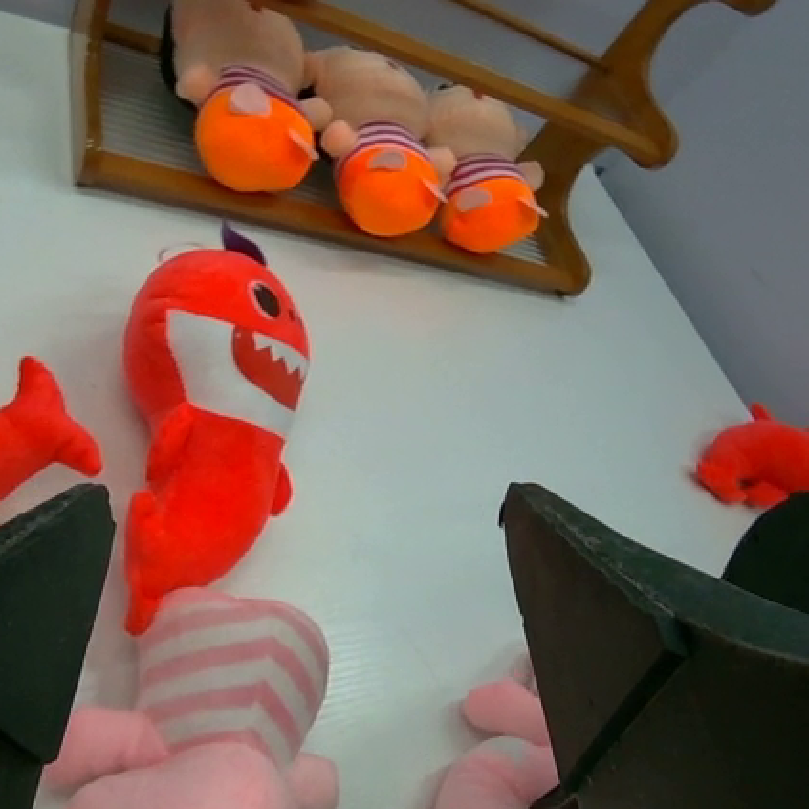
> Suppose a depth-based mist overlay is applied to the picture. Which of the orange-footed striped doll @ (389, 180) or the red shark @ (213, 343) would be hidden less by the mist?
the red shark
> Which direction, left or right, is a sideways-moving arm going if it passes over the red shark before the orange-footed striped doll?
right
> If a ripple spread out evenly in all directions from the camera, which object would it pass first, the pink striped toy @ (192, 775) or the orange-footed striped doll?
the pink striped toy
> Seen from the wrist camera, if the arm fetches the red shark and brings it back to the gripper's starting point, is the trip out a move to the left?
yes
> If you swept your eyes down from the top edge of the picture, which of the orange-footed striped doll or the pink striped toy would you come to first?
the orange-footed striped doll
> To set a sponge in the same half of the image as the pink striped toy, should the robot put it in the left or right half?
left
